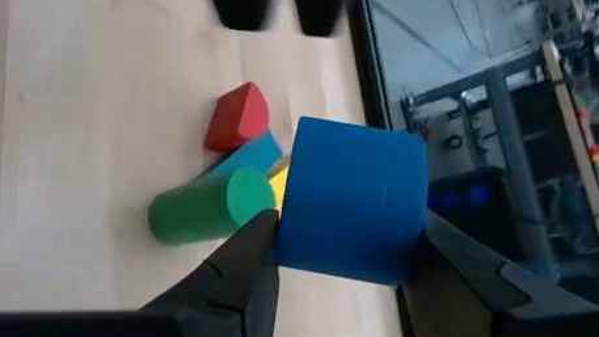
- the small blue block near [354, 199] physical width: 3.0 centimeters
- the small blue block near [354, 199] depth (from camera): 9.0 centimeters
